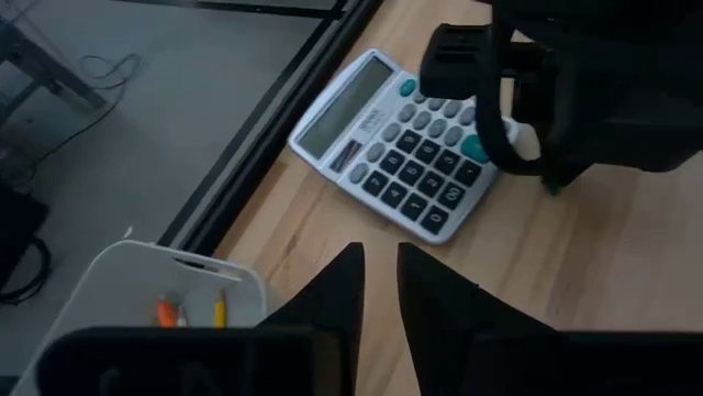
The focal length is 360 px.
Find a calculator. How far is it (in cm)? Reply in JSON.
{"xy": [387, 139], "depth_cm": 27.9}
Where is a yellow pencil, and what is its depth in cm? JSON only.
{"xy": [221, 307], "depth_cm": 26.7}
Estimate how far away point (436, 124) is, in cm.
27.7
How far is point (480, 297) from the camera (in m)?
0.070
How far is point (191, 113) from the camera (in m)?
1.920
